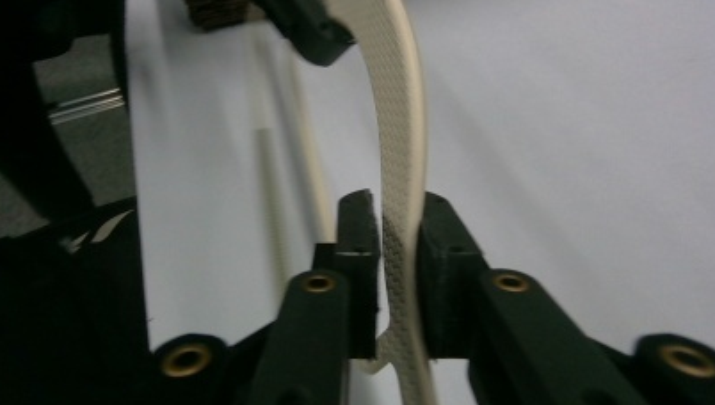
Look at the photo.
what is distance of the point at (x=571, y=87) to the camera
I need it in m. 0.276 m.
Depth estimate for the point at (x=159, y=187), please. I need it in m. 0.240 m.
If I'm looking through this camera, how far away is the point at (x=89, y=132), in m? 1.245 m.
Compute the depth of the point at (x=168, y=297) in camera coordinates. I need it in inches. 7.9 in.
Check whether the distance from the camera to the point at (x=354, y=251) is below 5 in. Yes.
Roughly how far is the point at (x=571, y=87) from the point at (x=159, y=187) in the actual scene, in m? 0.290 m.
